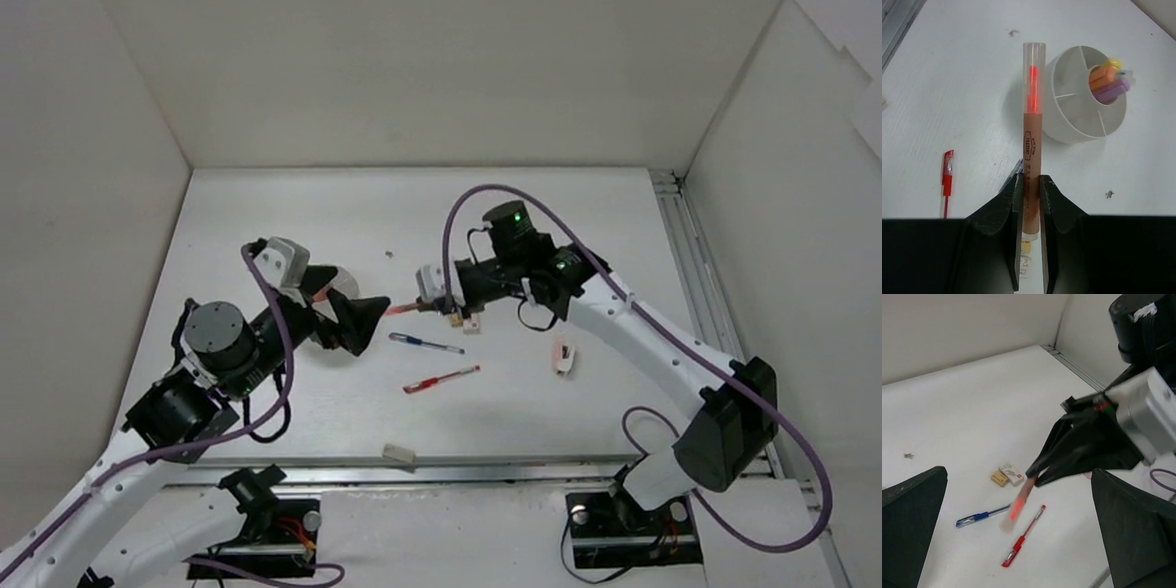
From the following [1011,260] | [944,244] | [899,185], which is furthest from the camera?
[899,185]

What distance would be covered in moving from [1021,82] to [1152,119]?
1.118ft

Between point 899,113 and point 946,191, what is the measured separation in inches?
4.88

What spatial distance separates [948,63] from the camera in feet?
1.21

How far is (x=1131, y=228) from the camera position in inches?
1.28

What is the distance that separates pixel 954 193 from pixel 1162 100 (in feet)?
1.76

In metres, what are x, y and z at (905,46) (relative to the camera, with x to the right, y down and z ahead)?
(-0.176, -0.145, 0.344)

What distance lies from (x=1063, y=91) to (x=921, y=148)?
0.23m

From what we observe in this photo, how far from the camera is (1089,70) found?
1.097ft

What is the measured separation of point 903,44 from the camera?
13.48 inches

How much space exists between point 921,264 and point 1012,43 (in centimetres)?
44.0

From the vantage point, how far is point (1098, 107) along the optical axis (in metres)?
0.35

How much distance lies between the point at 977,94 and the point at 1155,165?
426mm

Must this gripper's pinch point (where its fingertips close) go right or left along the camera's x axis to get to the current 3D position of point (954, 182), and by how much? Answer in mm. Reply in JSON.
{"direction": "left", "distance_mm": 109}

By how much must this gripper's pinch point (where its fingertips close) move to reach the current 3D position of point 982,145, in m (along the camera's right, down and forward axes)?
(-0.074, -0.022, 0.225)

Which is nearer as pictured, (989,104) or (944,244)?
(944,244)

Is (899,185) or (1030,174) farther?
(899,185)

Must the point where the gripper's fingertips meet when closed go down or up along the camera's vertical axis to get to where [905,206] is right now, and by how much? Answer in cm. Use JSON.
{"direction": "down", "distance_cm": 5.8}

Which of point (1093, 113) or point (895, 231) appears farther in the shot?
point (1093, 113)

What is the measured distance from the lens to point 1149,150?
548 millimetres

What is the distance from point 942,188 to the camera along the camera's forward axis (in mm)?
341

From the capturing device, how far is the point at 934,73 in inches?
14.03

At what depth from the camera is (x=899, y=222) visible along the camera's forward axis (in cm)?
3.4

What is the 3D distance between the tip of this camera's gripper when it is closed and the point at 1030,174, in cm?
0.7

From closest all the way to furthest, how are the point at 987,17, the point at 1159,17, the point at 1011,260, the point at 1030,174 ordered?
1. the point at 1011,260
2. the point at 1030,174
3. the point at 987,17
4. the point at 1159,17

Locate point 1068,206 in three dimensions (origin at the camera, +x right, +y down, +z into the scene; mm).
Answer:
(15, 23, 92)

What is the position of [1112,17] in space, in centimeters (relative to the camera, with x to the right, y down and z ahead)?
(19.4, -30.1, 55.3)
